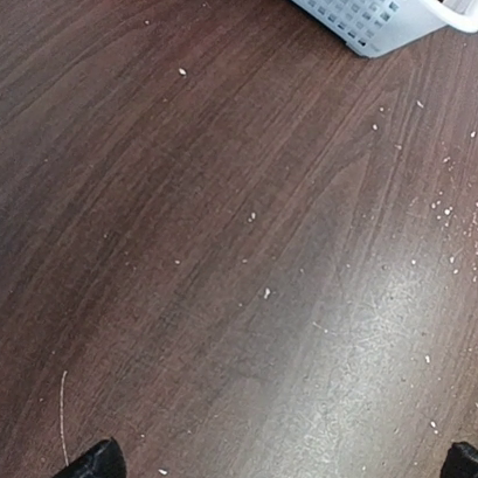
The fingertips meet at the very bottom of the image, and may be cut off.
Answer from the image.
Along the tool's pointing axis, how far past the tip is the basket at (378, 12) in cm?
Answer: About 22.8 cm, forward only.
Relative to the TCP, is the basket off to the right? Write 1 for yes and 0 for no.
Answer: 1
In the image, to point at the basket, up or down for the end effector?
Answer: I'd say up.
